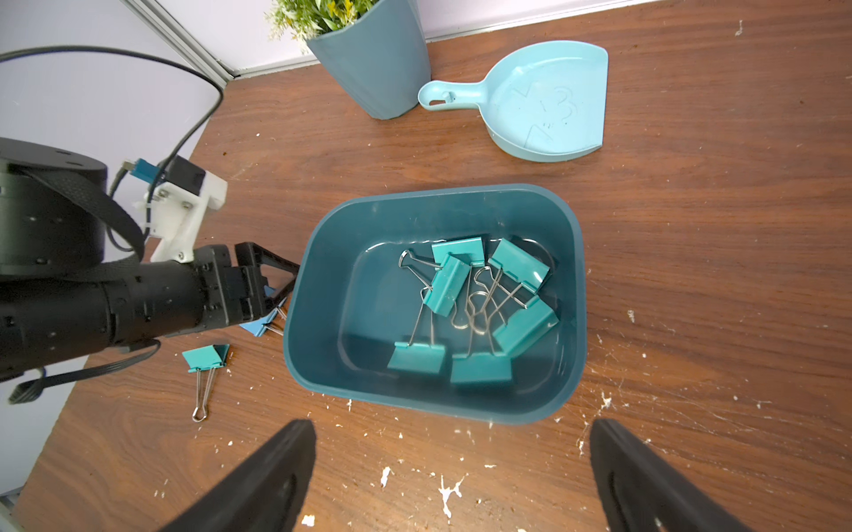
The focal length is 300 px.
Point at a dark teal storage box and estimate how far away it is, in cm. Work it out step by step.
Position in the image: (442, 196)
Endpoints: (299, 269), (586, 316)
Span in pixels = √((586 − 299)² + (316 − 269)²) = 291 px
Real span ≈ 25.0 cm
Distance from the camera = focal length × real span / span in pixels = 300 × 25.0 / 291 = 25.8 cm
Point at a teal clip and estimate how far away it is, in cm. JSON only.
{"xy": [205, 357], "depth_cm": 36.3}
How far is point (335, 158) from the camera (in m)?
0.436
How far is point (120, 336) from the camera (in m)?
0.212
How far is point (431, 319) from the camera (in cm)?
29.5
